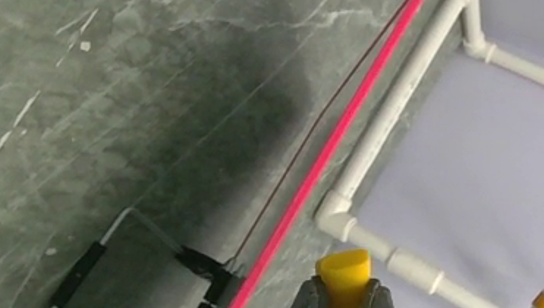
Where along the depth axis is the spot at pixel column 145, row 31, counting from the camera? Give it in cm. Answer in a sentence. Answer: In camera coordinates, the spot at pixel column 145, row 31 has a depth of 43.4 cm.
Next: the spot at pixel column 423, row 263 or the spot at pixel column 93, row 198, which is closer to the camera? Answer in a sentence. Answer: Between the spot at pixel column 423, row 263 and the spot at pixel column 93, row 198, the one more in the foreground is the spot at pixel column 93, row 198.
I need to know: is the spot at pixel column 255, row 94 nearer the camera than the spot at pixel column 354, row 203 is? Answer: Yes.
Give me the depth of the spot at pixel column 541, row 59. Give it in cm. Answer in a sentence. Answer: The estimated depth of the spot at pixel column 541, row 59 from the camera is 95.0 cm.
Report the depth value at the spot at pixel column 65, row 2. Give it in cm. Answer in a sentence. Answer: The range from the camera to the spot at pixel column 65, row 2 is 37.7 cm.
